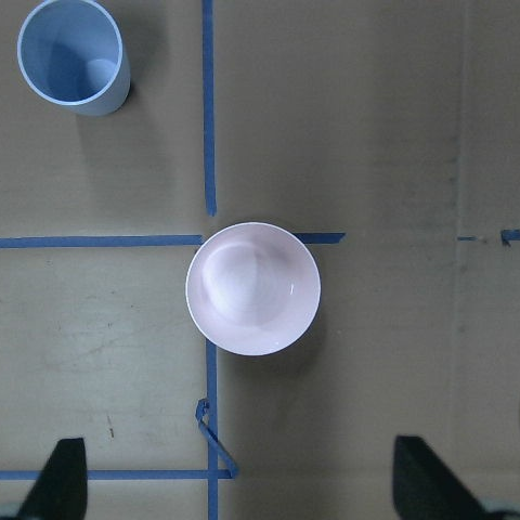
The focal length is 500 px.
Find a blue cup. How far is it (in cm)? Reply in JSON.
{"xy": [72, 51], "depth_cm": 44.2}
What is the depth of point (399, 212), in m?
0.477
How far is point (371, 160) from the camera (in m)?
0.472
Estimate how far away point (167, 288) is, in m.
0.489
